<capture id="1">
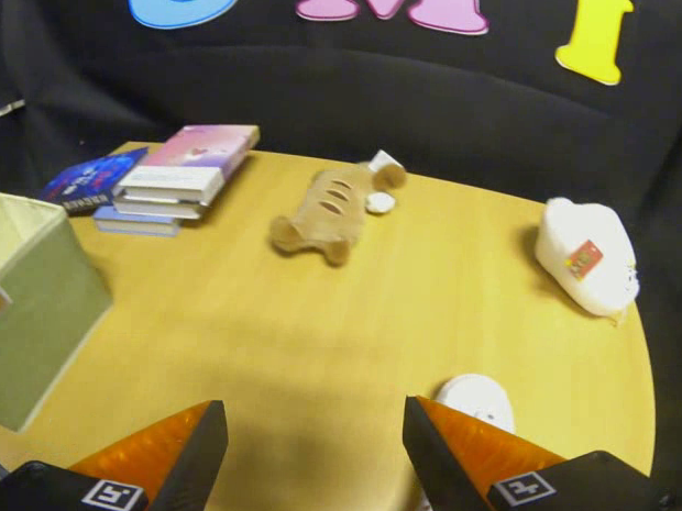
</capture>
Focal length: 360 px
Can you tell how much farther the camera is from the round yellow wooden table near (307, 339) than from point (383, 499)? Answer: About 14.1 cm
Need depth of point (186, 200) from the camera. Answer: About 48.4 cm
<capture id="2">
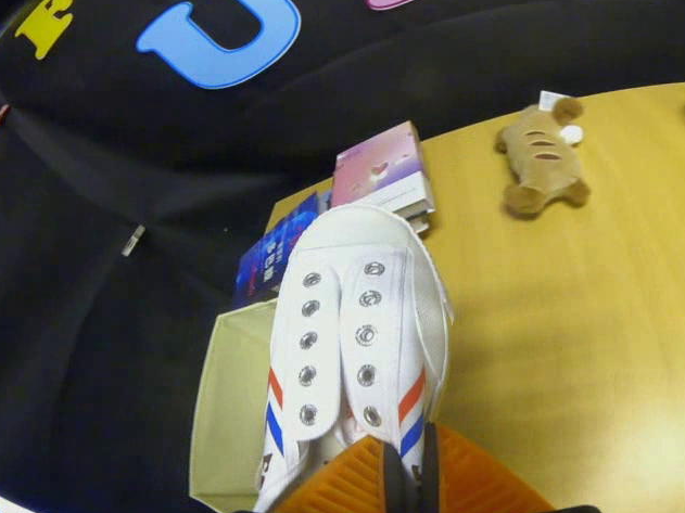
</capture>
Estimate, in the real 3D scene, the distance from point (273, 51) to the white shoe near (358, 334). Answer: About 69.3 cm
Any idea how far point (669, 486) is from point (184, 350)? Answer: About 109.9 cm
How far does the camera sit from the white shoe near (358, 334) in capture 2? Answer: About 13.9 cm
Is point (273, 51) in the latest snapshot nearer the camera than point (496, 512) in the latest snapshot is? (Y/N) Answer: N
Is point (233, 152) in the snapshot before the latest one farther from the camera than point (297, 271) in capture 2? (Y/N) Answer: Y
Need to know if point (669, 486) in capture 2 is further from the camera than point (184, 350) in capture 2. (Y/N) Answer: N
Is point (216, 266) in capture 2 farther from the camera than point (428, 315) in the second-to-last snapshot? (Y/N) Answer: Y
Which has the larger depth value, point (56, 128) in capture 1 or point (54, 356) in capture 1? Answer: Point (56, 128) in capture 1
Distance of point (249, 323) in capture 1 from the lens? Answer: About 40.1 cm
